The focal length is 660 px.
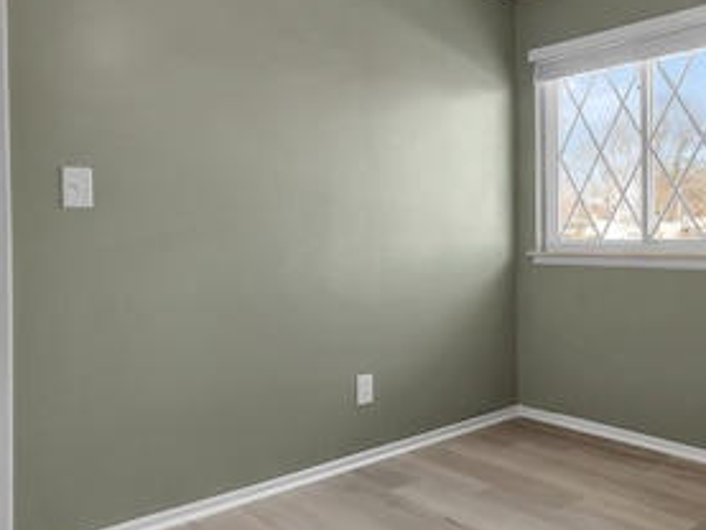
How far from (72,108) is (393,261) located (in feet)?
4.98

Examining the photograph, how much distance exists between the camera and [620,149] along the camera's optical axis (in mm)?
3200

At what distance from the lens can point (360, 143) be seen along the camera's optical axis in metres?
2.95

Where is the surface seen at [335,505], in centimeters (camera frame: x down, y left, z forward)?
(91, 6, 254)

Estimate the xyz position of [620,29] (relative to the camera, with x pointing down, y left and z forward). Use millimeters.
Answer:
(-1112, -1263, 3032)

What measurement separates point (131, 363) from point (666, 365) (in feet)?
7.55

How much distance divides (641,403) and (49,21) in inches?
114

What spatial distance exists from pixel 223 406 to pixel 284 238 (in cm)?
70

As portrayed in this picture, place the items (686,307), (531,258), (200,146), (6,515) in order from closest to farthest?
(6,515) < (200,146) < (686,307) < (531,258)

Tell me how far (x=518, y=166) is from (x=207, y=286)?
6.40 feet

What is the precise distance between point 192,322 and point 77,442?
539 mm

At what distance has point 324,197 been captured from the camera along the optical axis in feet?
9.27

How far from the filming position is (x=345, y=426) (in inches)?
115

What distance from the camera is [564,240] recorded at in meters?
3.49

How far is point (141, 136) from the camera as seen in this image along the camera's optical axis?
231 cm

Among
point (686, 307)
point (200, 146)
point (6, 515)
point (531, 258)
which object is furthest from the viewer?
point (531, 258)

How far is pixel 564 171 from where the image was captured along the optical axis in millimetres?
3488

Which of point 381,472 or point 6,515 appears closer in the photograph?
point 6,515

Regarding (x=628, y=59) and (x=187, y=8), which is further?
(x=628, y=59)

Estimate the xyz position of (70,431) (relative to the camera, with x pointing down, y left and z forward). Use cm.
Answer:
(53, 91, 220)

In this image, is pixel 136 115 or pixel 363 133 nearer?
pixel 136 115

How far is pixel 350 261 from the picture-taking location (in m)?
2.93

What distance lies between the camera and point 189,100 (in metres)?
2.42
